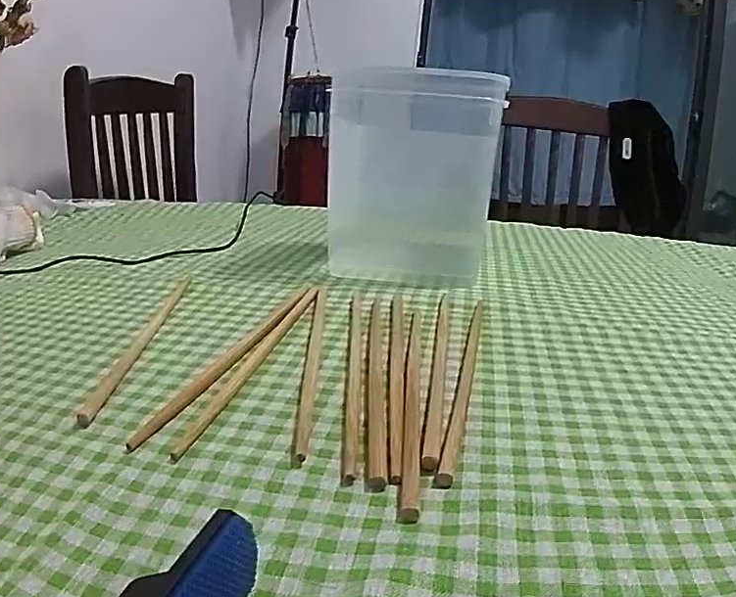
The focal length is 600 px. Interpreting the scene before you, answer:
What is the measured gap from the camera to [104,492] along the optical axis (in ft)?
0.677

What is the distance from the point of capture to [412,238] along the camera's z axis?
0.493 m

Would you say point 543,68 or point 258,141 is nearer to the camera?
point 258,141

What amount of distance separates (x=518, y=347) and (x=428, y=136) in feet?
0.632

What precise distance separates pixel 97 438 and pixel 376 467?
127 mm

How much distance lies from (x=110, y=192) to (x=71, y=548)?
0.996 m

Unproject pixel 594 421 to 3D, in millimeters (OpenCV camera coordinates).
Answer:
(108, 59, 272)

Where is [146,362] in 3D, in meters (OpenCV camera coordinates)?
(-0.128, 0.034, 0.329)

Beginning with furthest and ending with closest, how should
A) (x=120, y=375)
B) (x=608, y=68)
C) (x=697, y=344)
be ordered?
(x=608, y=68), (x=697, y=344), (x=120, y=375)

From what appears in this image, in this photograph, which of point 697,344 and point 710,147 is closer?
point 697,344

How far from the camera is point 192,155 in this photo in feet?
4.267

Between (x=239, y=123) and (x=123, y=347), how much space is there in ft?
6.021

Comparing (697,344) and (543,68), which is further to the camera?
(543,68)

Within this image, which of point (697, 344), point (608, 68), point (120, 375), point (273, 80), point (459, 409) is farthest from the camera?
point (608, 68)

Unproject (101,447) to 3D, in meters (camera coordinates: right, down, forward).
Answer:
(-0.118, 0.061, 0.238)

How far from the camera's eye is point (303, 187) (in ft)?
6.321

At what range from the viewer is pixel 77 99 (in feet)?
2.986

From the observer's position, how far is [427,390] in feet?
0.995

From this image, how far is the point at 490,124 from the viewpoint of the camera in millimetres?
454

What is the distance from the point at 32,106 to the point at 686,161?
2185 mm

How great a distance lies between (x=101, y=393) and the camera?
27.9 centimetres

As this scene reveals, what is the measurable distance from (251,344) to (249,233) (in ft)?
1.145

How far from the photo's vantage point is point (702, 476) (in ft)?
0.725
